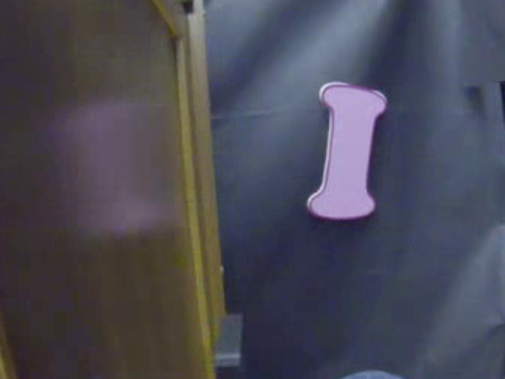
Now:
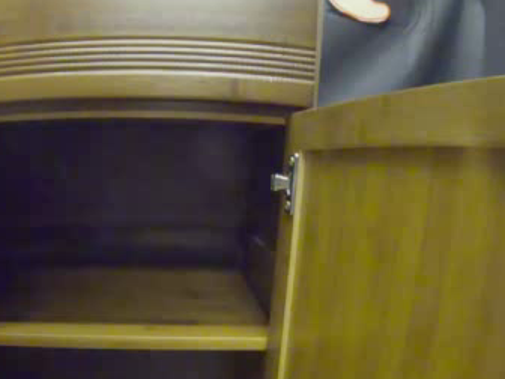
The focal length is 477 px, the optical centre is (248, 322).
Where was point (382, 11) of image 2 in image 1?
out of view
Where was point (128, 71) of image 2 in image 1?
out of view
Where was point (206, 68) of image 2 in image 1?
out of view
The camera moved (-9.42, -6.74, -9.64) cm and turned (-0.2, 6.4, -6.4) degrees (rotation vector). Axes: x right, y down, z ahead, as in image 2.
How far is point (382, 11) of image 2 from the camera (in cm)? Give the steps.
Same point in image 1: out of view, so can't triangulate
Depth by eye: about 81.7 cm
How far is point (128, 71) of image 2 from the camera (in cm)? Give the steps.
Same point in image 1: out of view, so can't triangulate
Depth by eye: about 32.1 cm
